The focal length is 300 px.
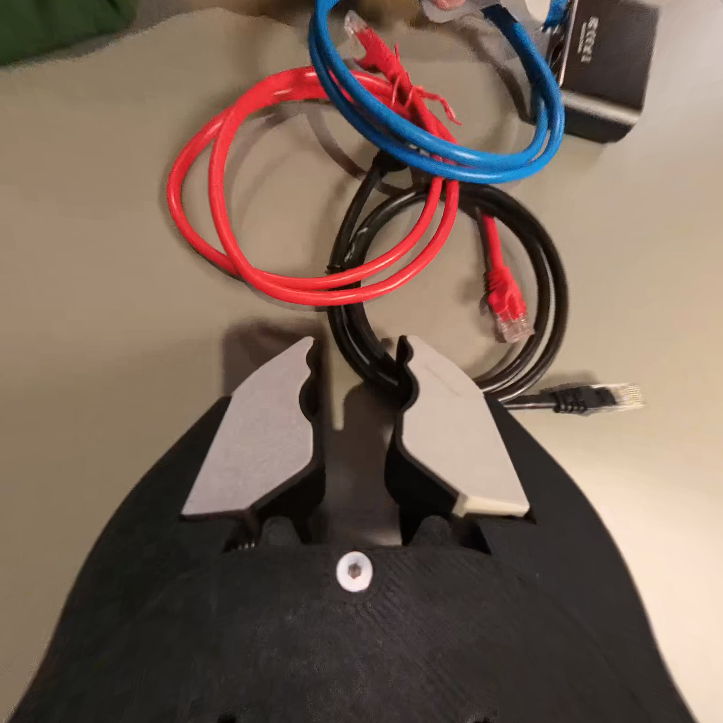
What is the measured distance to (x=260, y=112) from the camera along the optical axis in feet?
0.56

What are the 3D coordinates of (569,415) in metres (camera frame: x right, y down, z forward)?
(0.106, 0.027, 0.154)

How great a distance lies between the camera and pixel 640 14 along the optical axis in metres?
0.17

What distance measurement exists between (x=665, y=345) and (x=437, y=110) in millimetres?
188

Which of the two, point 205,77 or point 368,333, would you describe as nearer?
point 368,333

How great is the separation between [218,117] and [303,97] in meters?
0.05

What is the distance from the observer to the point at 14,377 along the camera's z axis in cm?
13.1

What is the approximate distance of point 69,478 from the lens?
12.6cm

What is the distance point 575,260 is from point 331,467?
175mm

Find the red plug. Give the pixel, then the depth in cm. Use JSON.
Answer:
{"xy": [504, 301], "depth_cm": 14.6}

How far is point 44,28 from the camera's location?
6.19 inches

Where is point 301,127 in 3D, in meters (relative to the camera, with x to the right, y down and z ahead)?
(-0.034, -0.132, 0.171)

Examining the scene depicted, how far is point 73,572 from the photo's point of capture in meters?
0.12

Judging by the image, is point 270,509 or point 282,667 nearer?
point 282,667

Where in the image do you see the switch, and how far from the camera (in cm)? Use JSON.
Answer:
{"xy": [606, 70], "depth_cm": 16.9}

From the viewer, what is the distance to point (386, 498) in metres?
0.14

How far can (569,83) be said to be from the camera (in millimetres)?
167

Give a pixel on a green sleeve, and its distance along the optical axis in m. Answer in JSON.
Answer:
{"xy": [58, 23], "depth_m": 0.159}

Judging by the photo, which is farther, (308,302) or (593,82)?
(593,82)

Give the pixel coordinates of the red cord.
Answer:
(219, 234)

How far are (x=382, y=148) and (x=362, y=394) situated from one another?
0.11 m
